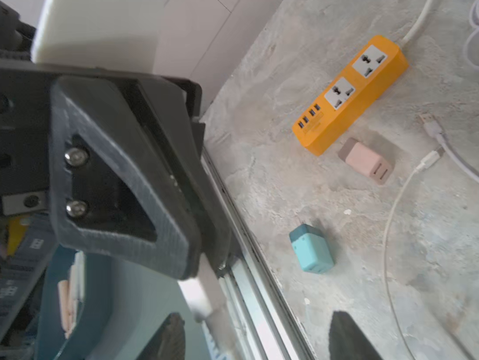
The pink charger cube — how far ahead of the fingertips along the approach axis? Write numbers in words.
twenty-two centimetres
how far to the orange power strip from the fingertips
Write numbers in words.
thirty-three centimetres
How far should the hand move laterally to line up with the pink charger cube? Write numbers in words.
twelve centimetres right
